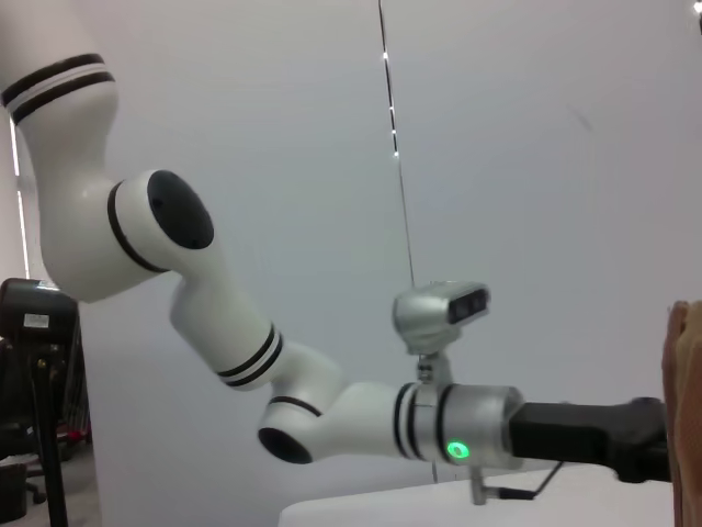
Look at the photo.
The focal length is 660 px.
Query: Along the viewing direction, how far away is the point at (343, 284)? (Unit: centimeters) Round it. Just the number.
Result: 85
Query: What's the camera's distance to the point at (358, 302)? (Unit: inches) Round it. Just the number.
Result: 33
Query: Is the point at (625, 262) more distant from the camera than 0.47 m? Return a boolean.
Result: true
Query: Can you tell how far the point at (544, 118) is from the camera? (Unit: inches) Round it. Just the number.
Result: 33
